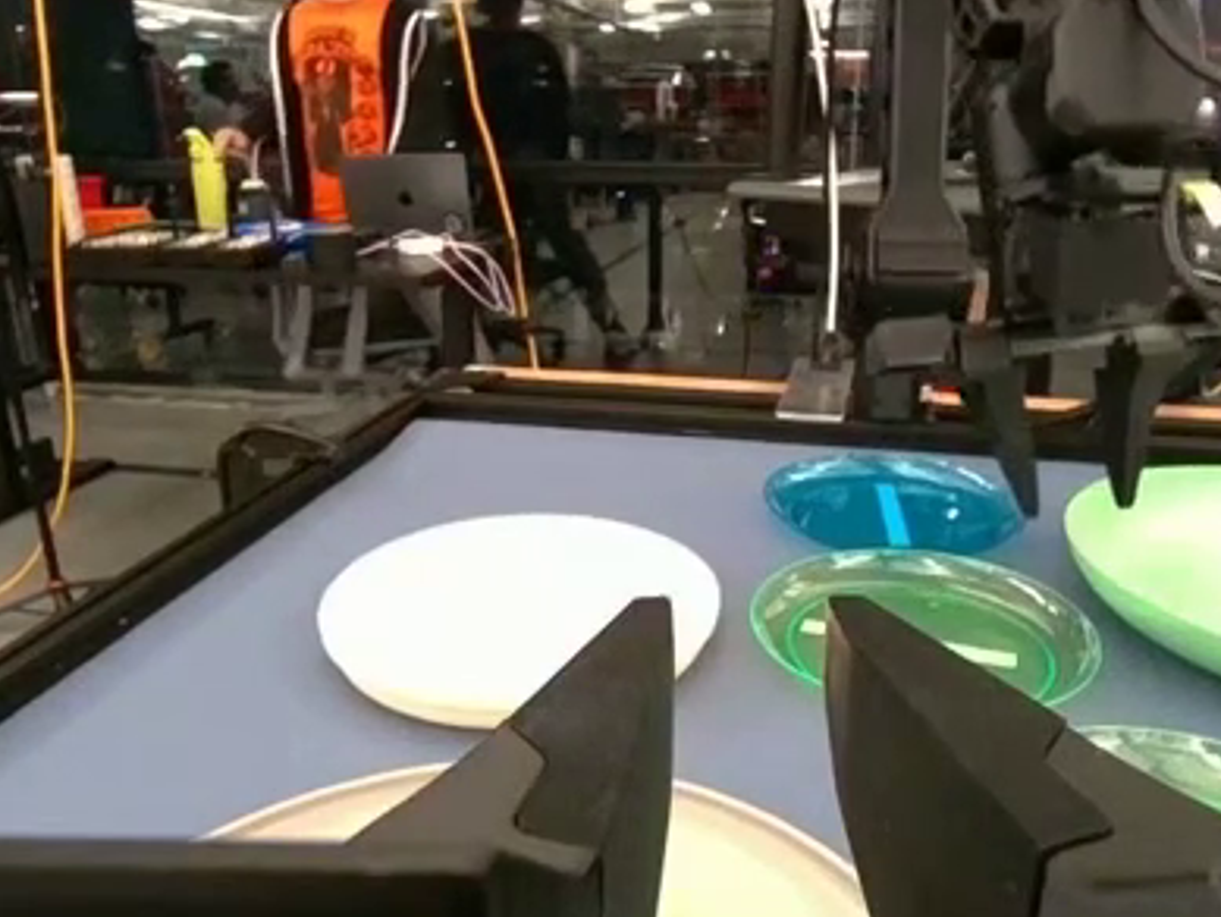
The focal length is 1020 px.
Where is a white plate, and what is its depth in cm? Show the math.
Location: (462, 610)
Opposite edges: (338, 662), (700, 559)
Size in the image = √((700 - 338)² + (662 - 559)²) = 376 px
Physical size ≈ 18.2 cm
Distance = focal length · physical size / size in the image = 1020 · 18.2 / 376 = 49.4 cm
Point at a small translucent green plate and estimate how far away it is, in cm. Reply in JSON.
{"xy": [971, 604], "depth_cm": 50.3}
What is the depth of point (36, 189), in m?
1.96
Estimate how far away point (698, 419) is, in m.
0.76
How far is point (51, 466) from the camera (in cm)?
260.3
